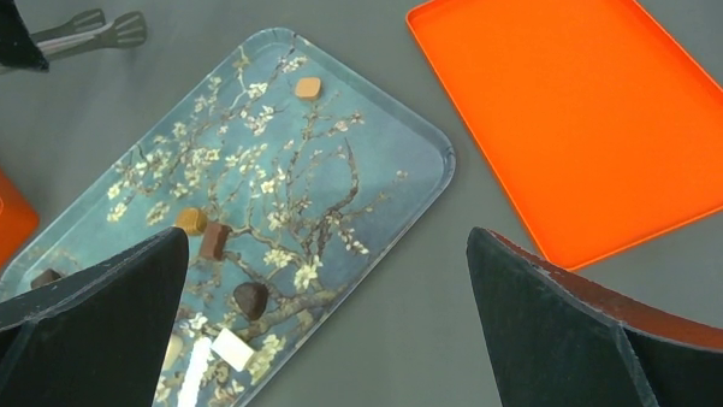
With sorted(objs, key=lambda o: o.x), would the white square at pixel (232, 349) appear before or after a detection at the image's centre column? Before.
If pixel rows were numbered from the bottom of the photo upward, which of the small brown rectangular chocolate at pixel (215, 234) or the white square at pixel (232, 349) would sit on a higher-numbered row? The small brown rectangular chocolate.
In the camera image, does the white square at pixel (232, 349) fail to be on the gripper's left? No.
